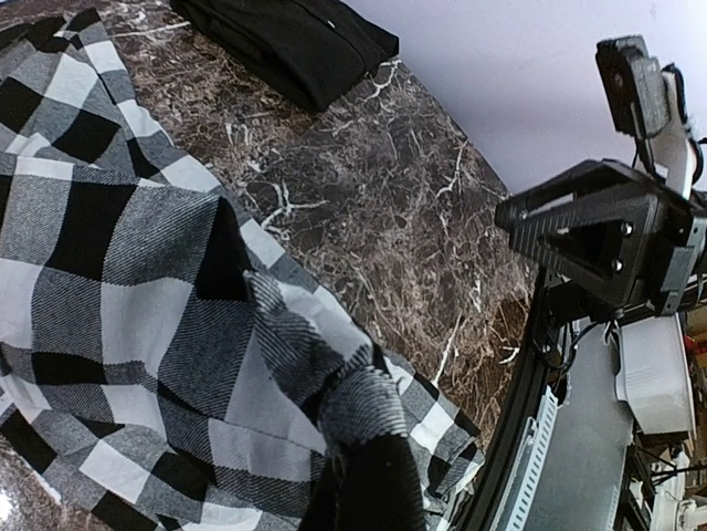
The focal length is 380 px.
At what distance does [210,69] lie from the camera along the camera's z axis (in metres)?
0.33

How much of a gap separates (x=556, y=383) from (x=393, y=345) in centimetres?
33.0

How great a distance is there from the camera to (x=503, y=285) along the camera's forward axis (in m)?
0.49

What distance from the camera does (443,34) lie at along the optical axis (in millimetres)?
567

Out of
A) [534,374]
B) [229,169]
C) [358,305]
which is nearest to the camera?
[229,169]

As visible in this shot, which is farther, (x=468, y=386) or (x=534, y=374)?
(x=534, y=374)

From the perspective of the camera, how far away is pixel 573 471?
456mm

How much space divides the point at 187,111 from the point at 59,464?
292 millimetres

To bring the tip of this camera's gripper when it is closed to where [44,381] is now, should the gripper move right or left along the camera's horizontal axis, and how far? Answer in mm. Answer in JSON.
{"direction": "left", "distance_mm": 165}

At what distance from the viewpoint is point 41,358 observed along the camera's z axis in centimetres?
15.1

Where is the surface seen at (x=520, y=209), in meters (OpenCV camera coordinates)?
(0.102, -0.033, 0.201)

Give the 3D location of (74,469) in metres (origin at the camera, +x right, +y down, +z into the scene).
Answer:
(-0.151, 0.114, 0.154)

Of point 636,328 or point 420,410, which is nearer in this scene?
point 420,410

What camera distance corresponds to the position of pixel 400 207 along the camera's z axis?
16.43 inches

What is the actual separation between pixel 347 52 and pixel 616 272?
1.258 feet

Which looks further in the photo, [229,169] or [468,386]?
[468,386]

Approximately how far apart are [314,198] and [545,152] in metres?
0.49

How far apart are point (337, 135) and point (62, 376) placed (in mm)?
347

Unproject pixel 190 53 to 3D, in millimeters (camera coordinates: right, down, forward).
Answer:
(-157, -217, 324)

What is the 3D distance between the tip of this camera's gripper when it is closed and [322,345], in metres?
0.04

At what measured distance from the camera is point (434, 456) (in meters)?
0.31

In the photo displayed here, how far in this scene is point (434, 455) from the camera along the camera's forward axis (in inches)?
12.37

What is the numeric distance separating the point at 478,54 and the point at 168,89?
51.5 centimetres

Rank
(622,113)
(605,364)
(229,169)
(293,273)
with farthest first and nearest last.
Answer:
(605,364) > (229,169) > (293,273) > (622,113)

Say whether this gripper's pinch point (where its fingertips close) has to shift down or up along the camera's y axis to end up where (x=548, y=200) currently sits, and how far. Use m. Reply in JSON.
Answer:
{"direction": "up", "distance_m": 0.093}

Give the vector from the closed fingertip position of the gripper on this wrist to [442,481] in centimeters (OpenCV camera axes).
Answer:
(8.8, 14.3, 21.0)

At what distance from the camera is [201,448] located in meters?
0.19
